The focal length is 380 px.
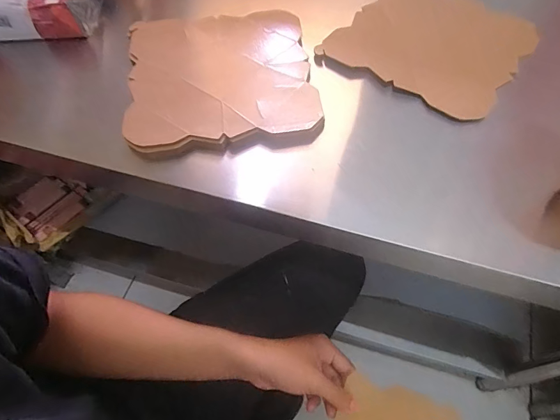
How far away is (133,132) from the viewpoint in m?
0.467

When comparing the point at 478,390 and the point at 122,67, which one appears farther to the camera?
the point at 478,390

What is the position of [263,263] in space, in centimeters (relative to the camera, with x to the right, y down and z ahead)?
(-2.6, 8.4, 60.1)

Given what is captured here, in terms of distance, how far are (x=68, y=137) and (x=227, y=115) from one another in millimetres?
207

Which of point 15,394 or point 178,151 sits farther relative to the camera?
point 178,151

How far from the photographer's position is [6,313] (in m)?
0.309

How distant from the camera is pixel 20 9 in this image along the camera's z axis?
1.820 feet

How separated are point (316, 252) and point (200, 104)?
286 millimetres

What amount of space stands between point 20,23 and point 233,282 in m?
0.494

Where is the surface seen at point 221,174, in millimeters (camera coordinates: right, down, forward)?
(-68, -41, 444)

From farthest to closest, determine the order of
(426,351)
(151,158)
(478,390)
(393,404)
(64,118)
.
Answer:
(478,390)
(426,351)
(64,118)
(151,158)
(393,404)

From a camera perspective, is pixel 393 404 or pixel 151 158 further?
pixel 151 158

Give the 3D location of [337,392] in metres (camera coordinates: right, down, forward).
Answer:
(0.064, 0.202, 0.416)

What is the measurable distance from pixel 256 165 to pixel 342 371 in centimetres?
26.3

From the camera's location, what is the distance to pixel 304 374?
15.99 inches

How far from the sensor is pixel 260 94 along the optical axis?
0.488 m

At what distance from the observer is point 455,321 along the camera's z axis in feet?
3.081

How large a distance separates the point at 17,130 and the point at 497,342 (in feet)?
3.439

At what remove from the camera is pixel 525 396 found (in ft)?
3.246

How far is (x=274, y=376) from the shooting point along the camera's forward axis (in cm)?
40.6

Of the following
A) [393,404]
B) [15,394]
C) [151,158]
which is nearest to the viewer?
[15,394]

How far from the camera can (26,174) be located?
1.042 m

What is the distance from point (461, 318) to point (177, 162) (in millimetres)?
808
